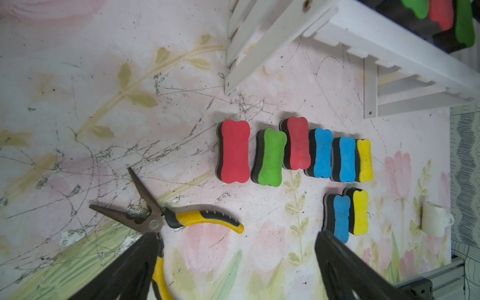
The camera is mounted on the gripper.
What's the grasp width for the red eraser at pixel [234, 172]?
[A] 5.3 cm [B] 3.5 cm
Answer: [B]
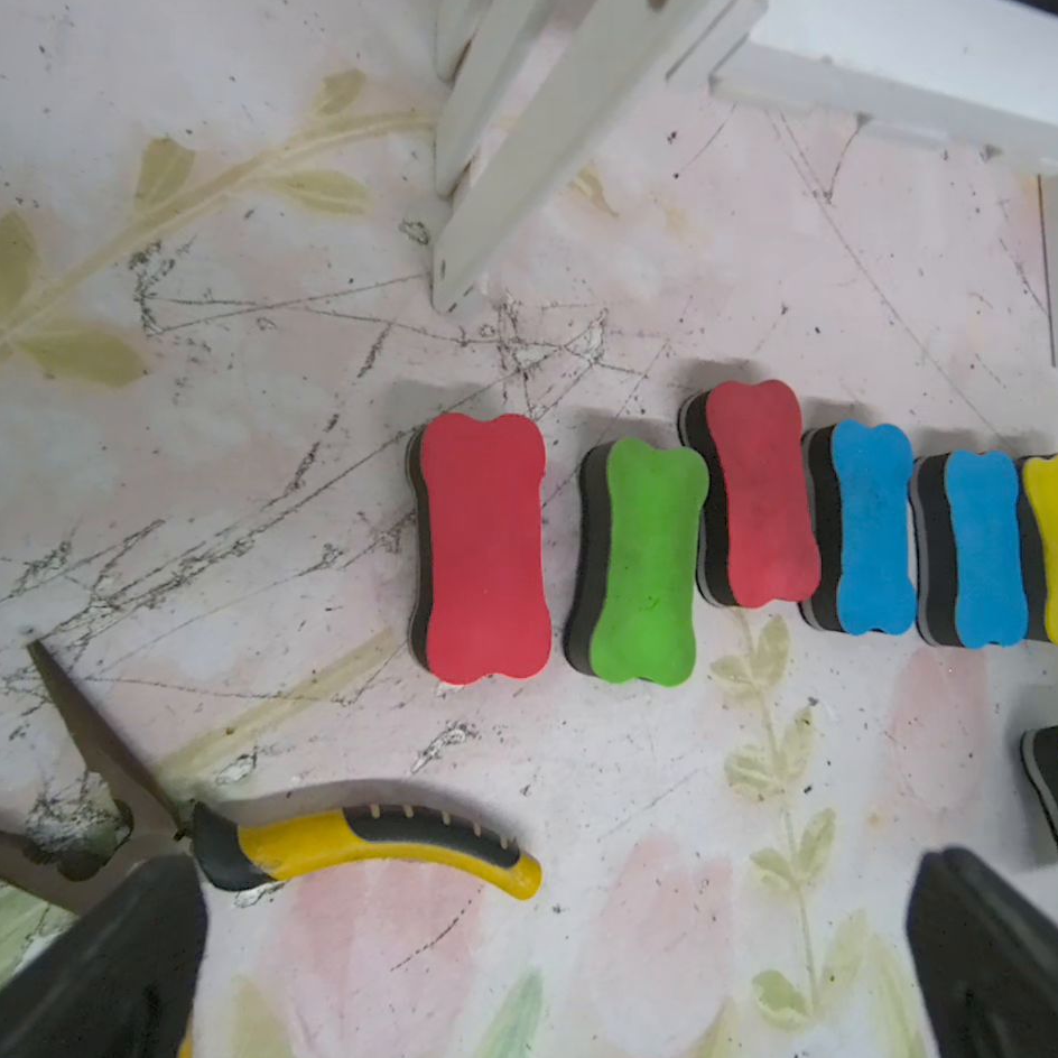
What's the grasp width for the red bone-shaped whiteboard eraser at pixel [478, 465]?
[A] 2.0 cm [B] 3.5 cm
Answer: [B]
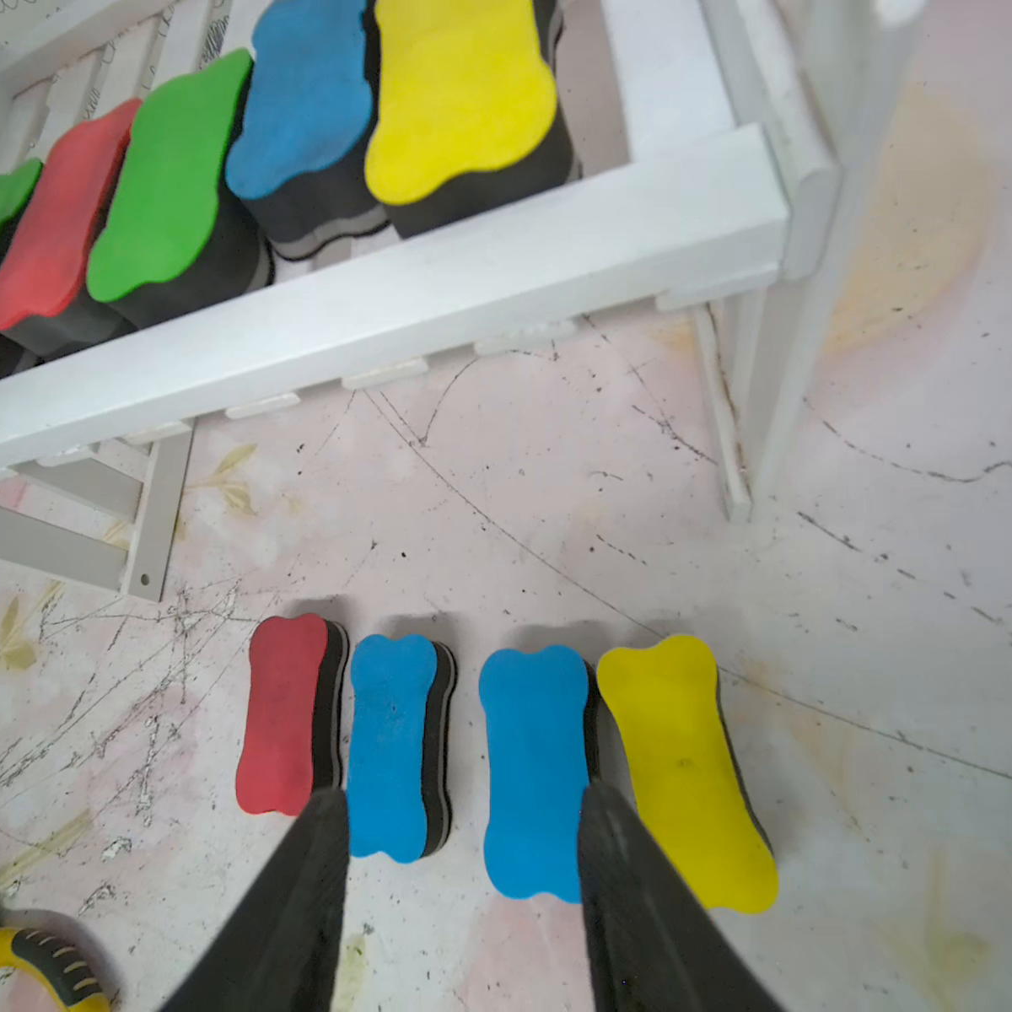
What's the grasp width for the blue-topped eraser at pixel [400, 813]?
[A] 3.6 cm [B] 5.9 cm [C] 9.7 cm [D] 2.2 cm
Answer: [A]
